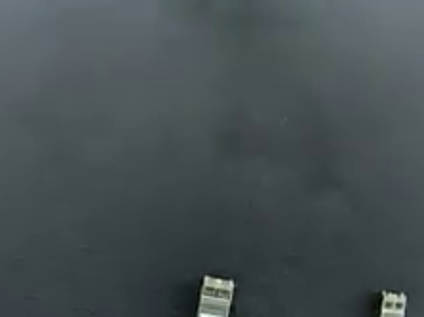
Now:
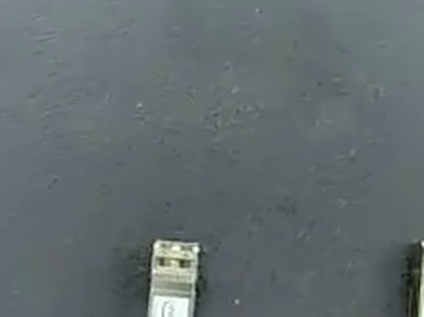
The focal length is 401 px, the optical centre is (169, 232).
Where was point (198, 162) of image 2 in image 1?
[232, 223]
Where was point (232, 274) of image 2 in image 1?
[249, 303]
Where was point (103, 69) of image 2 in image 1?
[168, 146]
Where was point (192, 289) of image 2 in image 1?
[222, 310]
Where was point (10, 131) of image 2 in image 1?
[92, 182]
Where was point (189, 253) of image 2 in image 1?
[222, 285]
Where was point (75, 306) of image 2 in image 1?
out of view
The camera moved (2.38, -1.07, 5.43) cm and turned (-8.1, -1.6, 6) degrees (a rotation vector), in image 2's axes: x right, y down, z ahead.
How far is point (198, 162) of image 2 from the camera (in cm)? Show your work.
Same point in image 1: (232, 223)
Lens distortion: small
With the camera's turn undone = (232, 223) rotated by (8.1, 1.6, -6) degrees = (240, 158)
Shift in x = 240 − 198 = 42 px
Pixels from centre = 240 − 169 = 71 px
Depth = (focal length × move right − pixels from centre × move ahead) / shift = (401 × 2.38 − 71 × 5.43) / 42 = (954.38 − 385.53) / 42 = 568.85 / 42 = 13.5 cm
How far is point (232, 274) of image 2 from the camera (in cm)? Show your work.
Same point in image 1: (249, 303)
Lens distortion: small
With the camera's turn undone = (249, 303) rotated by (8.1, 1.6, -6) degrees = (264, 237)
Shift in y = 237 − 274 = -37 px
Pixels from centre = 237 − 232 = 5 px
Depth = (focal length × move down − pixels from centre × move ahead) / shift = (401 × (-1.07) − 5 × 5.43) / (-37) = (-429.07 − 27.15) / (-37) = -456.22 / (-37) = 12.3 cm
